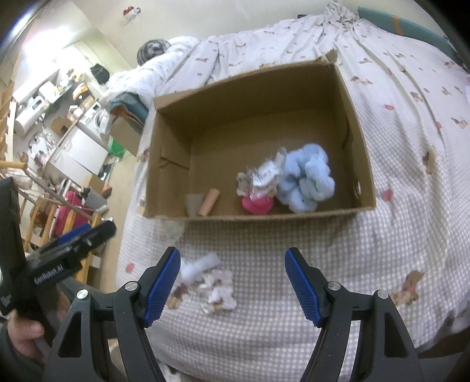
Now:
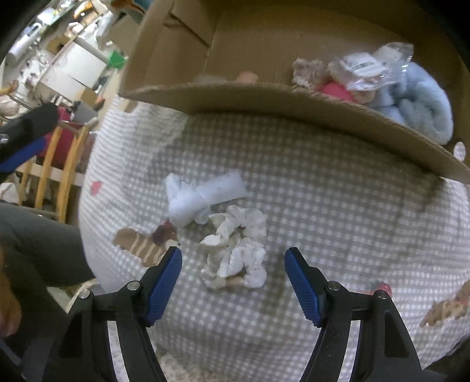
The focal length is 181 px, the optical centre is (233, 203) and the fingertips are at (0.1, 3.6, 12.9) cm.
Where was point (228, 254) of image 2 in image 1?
[211, 291]
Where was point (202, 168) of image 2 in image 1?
[197, 252]
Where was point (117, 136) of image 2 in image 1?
[140, 233]
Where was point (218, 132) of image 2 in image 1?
[202, 231]
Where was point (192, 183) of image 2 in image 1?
[192, 261]
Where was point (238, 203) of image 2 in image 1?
[217, 268]
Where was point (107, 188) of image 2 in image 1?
[138, 267]
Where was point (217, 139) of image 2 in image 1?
[202, 235]
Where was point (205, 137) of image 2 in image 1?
[195, 235]
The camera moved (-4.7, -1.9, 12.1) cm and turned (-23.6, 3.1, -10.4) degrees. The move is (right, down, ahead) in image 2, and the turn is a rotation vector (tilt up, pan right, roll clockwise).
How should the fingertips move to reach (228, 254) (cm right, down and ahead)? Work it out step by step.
Match in image 1: (211, 291)
Lens distortion: too large to triangulate
Depth ≈ 10.9 cm
Right of the camera = (x - centre x) · depth / focal length = (228 - 233) · 10.9 / 181 = -0.3 cm
Down from the camera = (y - centre y) · depth / focal length = (254 - 203) · 10.9 / 181 = 3.1 cm
Offset = (right, down, depth) - fingertips = (-0.3, 3.1, 10.9) - (0.1, 3.6, 12.9) = (-0.4, -0.5, -2.0) cm
Between the fingers? yes
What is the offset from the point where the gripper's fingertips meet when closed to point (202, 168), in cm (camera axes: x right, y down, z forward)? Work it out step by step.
Match in image 1: (197, 252)
Lens distortion: too large to triangulate
Depth ≈ 14.8 cm
Right of the camera = (x - centre x) · depth / focal length = (202 - 233) · 14.8 / 181 = -2.5 cm
Down from the camera = (y - centre y) · depth / focal length = (168 - 203) · 14.8 / 181 = -2.9 cm
Offset = (right, down, depth) - fingertips = (-2.5, -2.9, 14.8) - (0.1, 3.6, 12.9) = (-2.6, -6.5, 1.9) cm
Between the fingers? no
